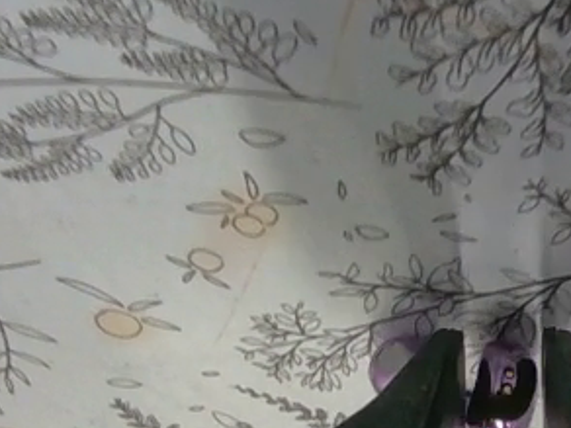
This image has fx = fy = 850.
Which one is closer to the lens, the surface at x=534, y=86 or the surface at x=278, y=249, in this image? The surface at x=534, y=86
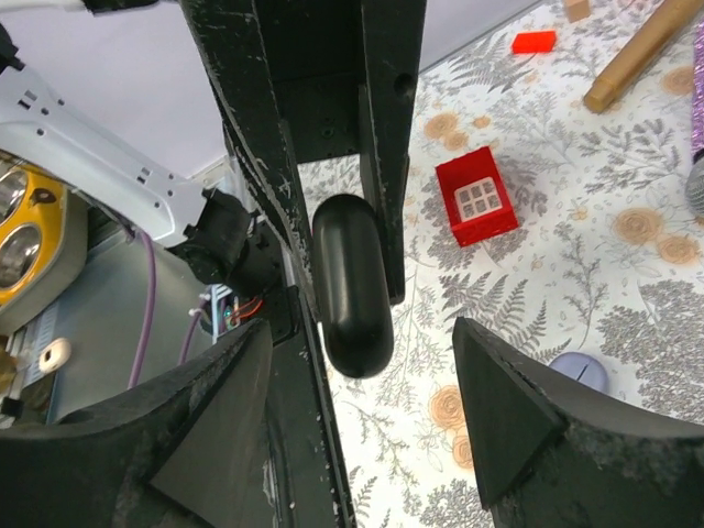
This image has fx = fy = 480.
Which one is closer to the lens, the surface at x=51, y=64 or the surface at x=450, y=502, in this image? The surface at x=450, y=502
